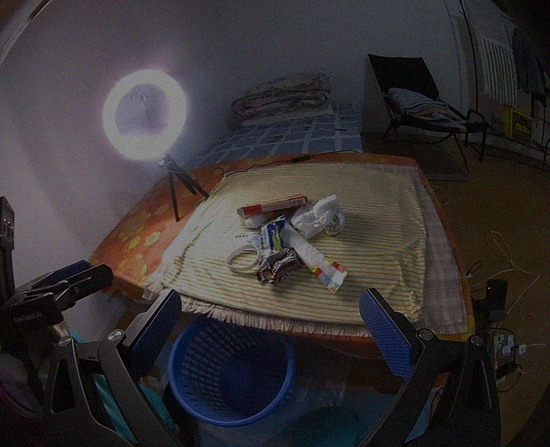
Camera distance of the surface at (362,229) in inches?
15.9
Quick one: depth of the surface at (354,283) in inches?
12.7
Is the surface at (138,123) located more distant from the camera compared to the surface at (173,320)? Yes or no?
Yes
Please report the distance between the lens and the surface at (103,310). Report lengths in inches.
26.7
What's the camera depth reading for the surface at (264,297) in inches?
13.5
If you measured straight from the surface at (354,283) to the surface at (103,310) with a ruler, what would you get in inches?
39.4
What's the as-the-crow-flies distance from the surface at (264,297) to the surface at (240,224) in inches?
8.6
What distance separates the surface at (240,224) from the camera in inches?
20.0
